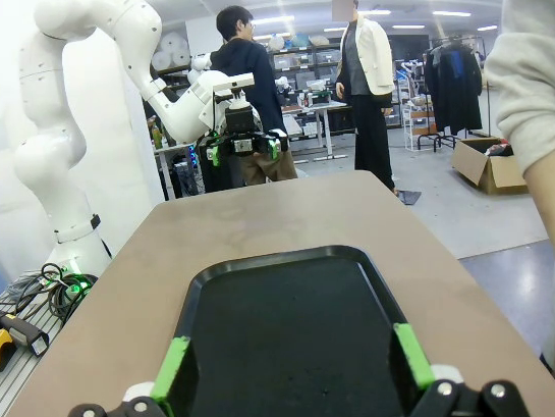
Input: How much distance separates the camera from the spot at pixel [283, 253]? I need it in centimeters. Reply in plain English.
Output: Roughly 57 cm.
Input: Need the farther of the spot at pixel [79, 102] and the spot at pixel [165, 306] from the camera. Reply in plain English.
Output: The spot at pixel [79, 102] lies farther out.
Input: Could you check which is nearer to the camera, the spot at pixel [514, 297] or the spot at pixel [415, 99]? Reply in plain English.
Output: Looks like the spot at pixel [514, 297].
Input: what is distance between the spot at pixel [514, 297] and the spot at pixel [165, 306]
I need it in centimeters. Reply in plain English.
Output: Around 189 cm, point to point.
